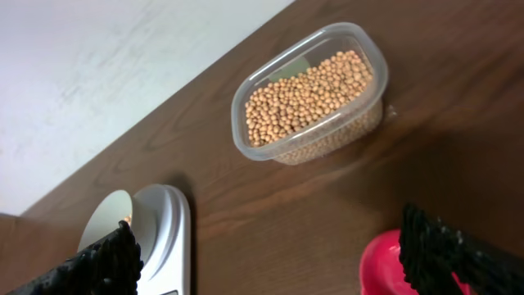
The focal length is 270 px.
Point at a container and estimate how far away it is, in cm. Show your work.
Pixel: (291, 148)
Endpoints: (236, 144), (383, 58)
Apparent span = √((383 - 236)² + (144 - 58)²) = 170 px
Physical span ≈ 15.8 cm
Depth = focal length · physical span / apparent span = 270 · 15.8 / 170 = 25.1 cm
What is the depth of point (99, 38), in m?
0.47
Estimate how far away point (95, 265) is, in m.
0.08
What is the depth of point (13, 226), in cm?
89.4
